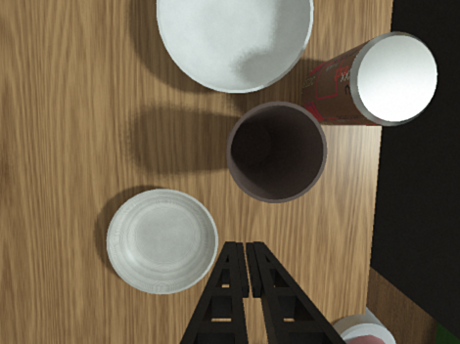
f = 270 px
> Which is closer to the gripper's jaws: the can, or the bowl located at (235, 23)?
the can
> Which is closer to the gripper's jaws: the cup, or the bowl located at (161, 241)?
the cup
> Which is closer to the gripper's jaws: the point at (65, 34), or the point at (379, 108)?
the point at (379, 108)
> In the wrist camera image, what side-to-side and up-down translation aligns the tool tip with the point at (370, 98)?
right: 11.3 centimetres and up: 3.5 centimetres
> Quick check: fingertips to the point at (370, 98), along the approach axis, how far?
13.9 centimetres
